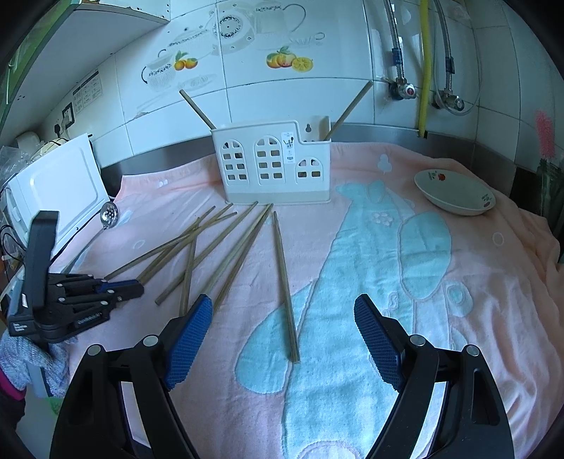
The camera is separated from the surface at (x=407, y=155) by 40.4 cm.
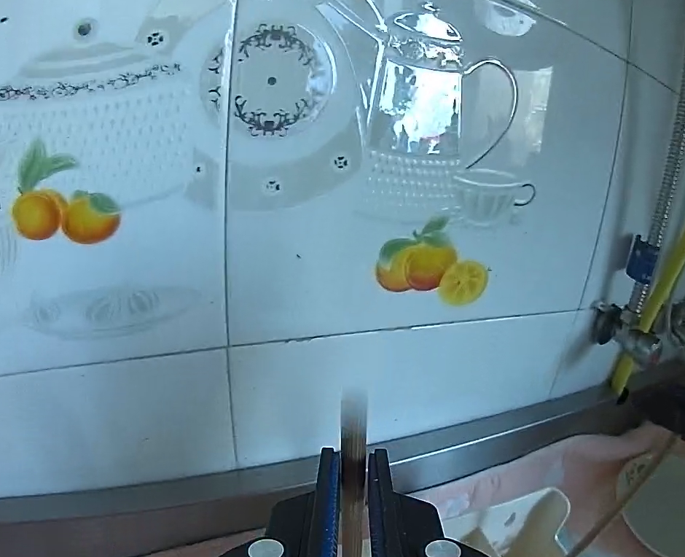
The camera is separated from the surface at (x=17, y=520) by 23.3 cm.
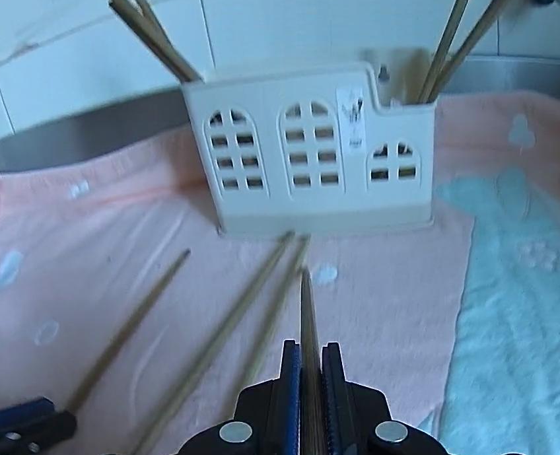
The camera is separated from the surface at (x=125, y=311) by 30.5 cm.
